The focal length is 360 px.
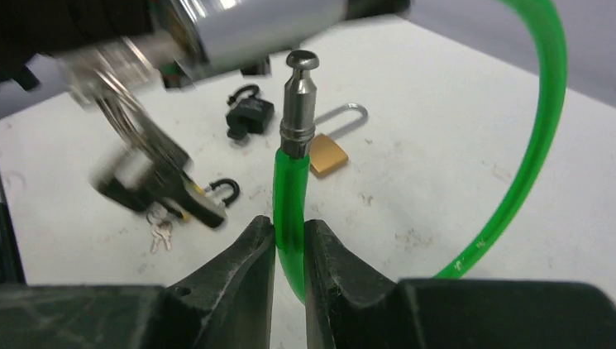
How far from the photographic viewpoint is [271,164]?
462 mm

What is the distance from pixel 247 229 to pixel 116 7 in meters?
0.119

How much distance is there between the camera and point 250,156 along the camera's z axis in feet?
1.559

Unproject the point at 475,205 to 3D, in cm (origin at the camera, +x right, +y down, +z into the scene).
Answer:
(18.3, 3.4, 39.8)

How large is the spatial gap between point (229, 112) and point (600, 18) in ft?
1.634

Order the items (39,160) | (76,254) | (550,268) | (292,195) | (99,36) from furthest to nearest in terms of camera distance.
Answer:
(39,160)
(76,254)
(550,268)
(99,36)
(292,195)

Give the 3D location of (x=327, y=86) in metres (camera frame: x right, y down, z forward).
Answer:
(0.029, -0.137, 0.566)

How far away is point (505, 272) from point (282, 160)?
316 millimetres

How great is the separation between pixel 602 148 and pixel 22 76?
22.52 inches

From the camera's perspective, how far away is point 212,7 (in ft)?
0.228

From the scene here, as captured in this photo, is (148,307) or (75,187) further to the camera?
(75,187)

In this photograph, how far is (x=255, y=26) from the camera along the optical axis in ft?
0.243

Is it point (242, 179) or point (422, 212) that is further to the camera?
point (242, 179)

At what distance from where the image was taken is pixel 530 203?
15.50 inches

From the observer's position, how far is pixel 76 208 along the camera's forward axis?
43.8 centimetres

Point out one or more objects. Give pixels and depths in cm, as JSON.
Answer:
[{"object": "chrome lock barrel", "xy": [254, 22], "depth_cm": 7.4}, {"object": "black padlock", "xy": [247, 116], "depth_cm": 48.7}, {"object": "brass padlock", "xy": [330, 150], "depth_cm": 45.2}]

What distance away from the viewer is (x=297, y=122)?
0.358ft

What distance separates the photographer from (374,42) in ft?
2.104
